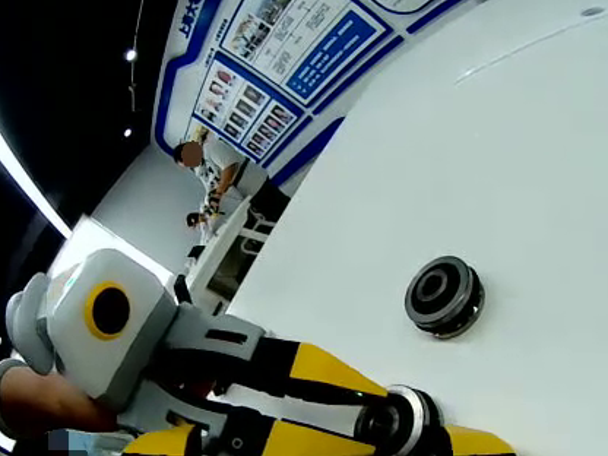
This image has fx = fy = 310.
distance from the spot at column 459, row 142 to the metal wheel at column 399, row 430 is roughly 9.8 inches
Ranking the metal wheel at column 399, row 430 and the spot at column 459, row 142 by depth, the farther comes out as the spot at column 459, row 142.
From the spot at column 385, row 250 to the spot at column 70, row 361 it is 9.0 inches.
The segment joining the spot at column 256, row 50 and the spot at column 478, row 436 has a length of 111.3 inches.
